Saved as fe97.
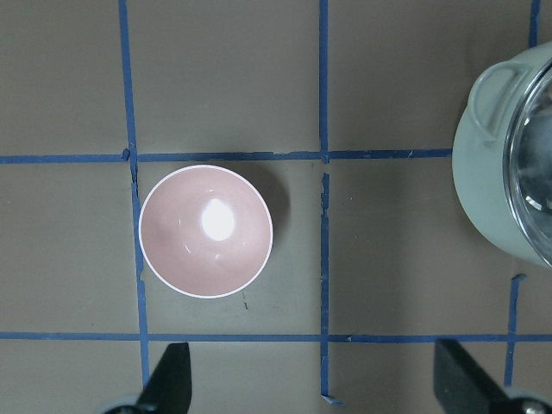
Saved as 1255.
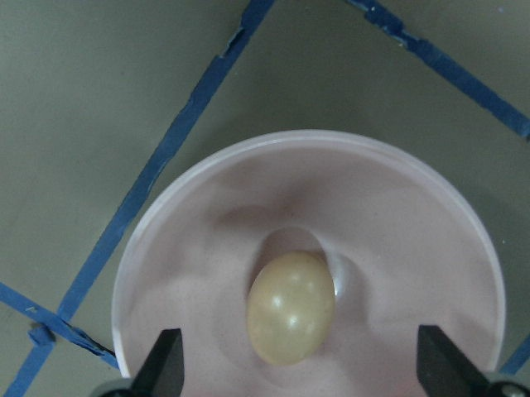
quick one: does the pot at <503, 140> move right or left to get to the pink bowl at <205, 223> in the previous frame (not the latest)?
Left.
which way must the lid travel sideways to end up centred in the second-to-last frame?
Left.
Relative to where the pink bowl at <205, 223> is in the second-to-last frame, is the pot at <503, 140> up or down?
Up.
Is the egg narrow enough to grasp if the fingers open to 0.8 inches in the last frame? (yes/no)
No.
